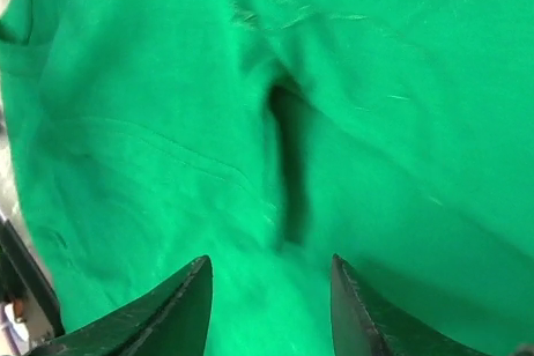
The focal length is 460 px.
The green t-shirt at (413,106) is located 6.7 cm from the end effector's fingertips.
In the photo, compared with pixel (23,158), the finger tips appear lower.
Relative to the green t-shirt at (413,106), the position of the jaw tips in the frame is lower.
